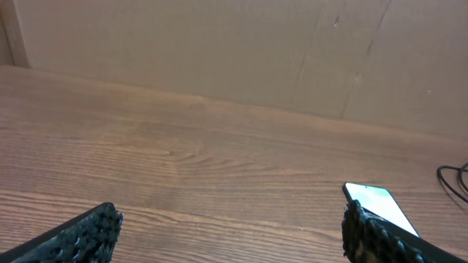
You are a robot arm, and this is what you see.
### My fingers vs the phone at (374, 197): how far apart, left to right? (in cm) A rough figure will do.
Right 22 centimetres.

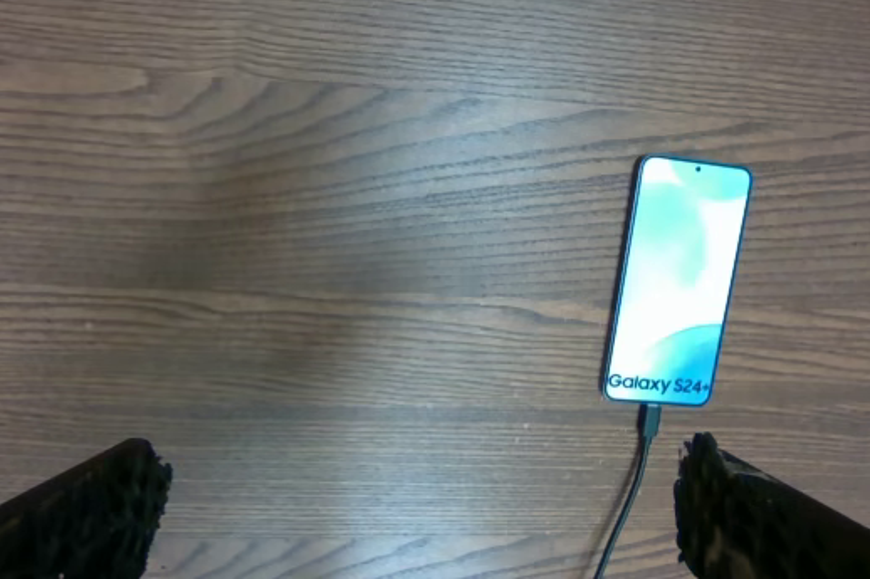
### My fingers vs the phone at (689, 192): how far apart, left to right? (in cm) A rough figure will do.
Right 16 centimetres.

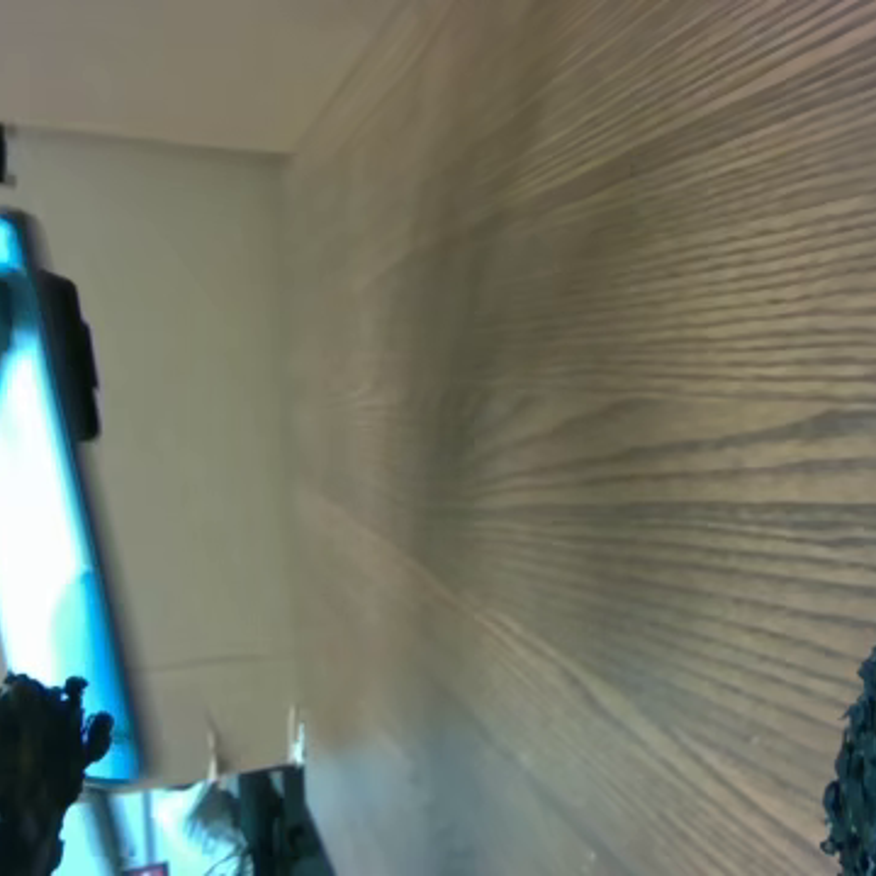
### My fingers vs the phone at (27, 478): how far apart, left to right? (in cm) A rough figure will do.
Left 12 centimetres.

